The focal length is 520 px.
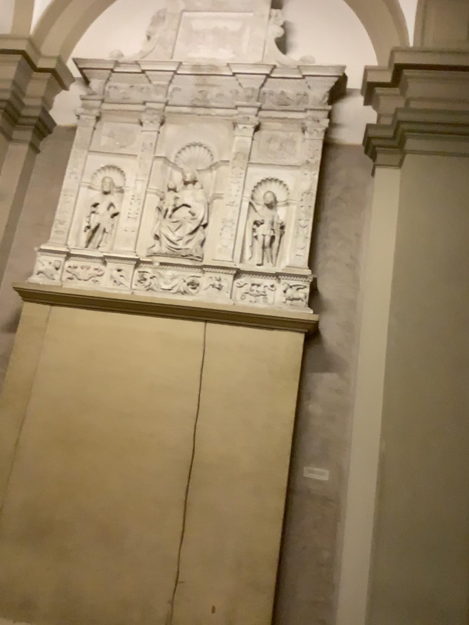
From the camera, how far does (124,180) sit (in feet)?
13.9

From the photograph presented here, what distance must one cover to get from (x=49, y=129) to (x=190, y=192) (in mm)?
1504

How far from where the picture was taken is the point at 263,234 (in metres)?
3.99

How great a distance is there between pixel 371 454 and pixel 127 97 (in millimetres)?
3473

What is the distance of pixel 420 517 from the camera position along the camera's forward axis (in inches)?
123

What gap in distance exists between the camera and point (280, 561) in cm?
345

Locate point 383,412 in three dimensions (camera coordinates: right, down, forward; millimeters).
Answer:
(961, 662, 3357)

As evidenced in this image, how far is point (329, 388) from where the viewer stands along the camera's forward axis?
3.74 metres

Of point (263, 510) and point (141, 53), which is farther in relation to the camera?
point (141, 53)

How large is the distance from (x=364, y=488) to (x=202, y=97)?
130 inches

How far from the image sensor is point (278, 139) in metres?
4.19

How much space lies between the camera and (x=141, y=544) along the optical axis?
3.38 m

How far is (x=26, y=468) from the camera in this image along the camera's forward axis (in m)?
3.62

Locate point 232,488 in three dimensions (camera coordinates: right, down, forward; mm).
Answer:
(-23, 1175, 3418)

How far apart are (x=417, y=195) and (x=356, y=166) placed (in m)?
0.68

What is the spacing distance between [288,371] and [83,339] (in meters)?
1.53

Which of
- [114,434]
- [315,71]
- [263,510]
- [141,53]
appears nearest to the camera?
[263,510]

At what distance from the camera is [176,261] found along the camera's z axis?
3.94m

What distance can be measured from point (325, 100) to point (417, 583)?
351 cm

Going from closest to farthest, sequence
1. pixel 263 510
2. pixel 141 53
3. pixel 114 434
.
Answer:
pixel 263 510, pixel 114 434, pixel 141 53

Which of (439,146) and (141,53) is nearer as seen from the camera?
(439,146)

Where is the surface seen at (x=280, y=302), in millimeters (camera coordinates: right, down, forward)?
(329, -58, 3746)

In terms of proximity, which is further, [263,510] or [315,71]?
[315,71]
